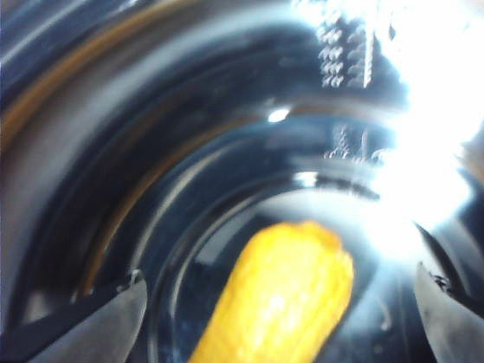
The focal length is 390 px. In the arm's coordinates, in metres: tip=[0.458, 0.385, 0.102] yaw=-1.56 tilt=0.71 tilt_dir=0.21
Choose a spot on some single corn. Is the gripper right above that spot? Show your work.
Single corn: pixel (273, 321)
Going straight down, the gripper lands at: (283, 282)
Gap right in the picture ~ -0.001 m
Gap up in the picture ~ -0.013 m
Picture right, in the arm's axes = (cos(yaw), sin(yaw)) = (cos(-1.56), sin(-1.56)) = (0.011, -1.000)
Picture up, in the arm's axes = (-sin(yaw), cos(yaw)) = (1.000, 0.011)
Move = gap right * picture right + gap up * picture up = -0.001 * (0.011, -1.000) + (-0.013) * (1.000, 0.011) = (-0.013, 0.001) m
Target = tip + move = (0.458, 0.385) + (-0.013, 0.001) = (0.445, 0.386) m
Distance to move = sqrt((-0.013)**2 + 0.001**2) = 0.013 m
Lined up (within 0.02 m)? 0.013 < 0.02, so yes
